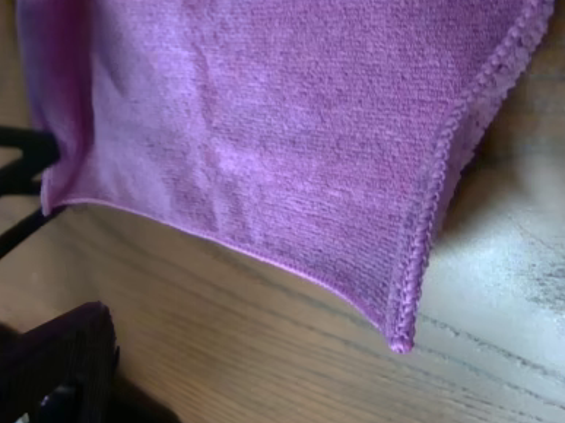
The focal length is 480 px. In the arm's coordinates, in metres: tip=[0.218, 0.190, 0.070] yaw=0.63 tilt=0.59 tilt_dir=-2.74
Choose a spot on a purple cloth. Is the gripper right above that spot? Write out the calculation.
Purple cloth: at (278, 51)
Going straight down, the gripper lands at: (473, 214)
Error right in the picture ≈ -0.084 m
Error up in the picture ≈ 0.050 m
Picture right, in the arm's axes = (cos(yaw), sin(yaw)) = (cos(0.63), sin(0.63)) = (0.808, 0.589)
Picture up, in the arm's axes = (-sin(yaw), cos(yaw)) = (-0.589, 0.808)
Move = error right × picture right + error up × picture up = -0.084 × (0.808, 0.589) + 0.050 × (-0.589, 0.808) = (-0.097, -0.009) m
Goal = tip + move = (0.218, 0.190) + (-0.097, -0.009) = (0.121, 0.181) m
Length of the move = √((-0.097)² + (-0.009)²) = 0.097 m
Lined up (within 0.02 m)? 0.097 ≥ 0.02, so no
